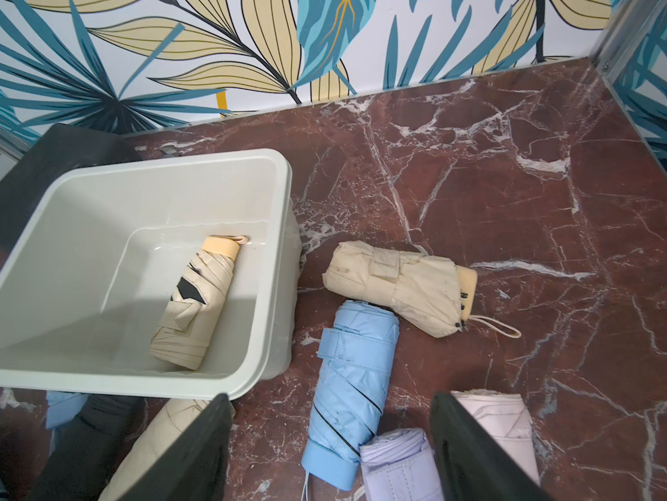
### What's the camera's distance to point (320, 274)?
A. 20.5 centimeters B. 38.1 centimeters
B.

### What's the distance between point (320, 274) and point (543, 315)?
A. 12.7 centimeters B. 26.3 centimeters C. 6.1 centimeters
B.

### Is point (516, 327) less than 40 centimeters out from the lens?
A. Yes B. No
A.

